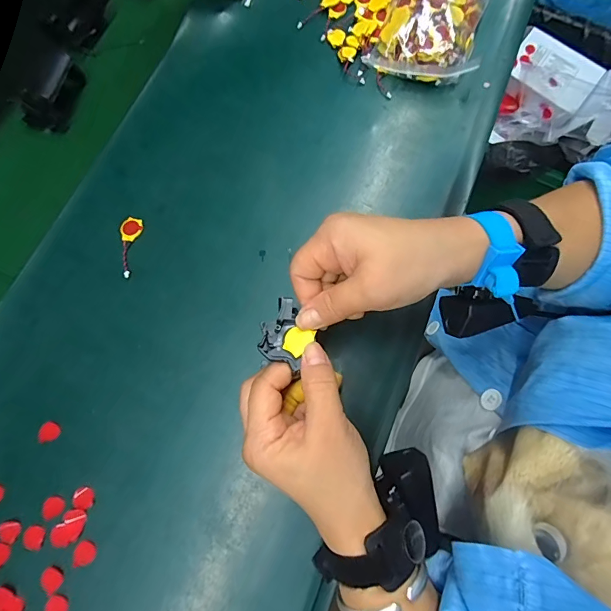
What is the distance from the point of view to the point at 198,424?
0.325 m

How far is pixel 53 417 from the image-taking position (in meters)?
0.325

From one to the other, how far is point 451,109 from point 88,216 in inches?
15.12

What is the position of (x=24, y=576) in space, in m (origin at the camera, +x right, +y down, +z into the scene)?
(-0.209, 0.201, 0.293)

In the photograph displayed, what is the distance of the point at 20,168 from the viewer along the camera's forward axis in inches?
16.27

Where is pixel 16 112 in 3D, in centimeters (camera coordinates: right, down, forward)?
(-30.6, -20.4, 41.7)

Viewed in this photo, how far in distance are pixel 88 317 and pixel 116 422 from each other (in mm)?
95

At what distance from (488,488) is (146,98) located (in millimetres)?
470

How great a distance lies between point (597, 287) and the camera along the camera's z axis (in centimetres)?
28.4

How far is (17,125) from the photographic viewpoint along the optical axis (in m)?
0.416

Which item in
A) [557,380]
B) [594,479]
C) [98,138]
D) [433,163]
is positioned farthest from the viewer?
[98,138]

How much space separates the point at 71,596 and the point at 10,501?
0.087m

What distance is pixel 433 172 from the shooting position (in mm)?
385

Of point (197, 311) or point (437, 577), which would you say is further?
point (197, 311)

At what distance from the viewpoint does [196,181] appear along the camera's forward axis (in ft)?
1.280

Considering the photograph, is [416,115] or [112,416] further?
[416,115]

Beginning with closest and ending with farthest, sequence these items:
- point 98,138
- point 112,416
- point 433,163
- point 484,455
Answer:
point 484,455
point 112,416
point 433,163
point 98,138

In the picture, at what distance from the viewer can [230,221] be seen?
0.377 metres

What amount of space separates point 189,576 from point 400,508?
166 mm

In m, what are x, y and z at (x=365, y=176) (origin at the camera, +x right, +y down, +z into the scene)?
(0.060, -0.128, 0.392)

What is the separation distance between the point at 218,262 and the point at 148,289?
0.067 metres

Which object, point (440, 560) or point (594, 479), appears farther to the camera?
point (440, 560)

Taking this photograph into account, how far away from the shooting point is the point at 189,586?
0.292 metres
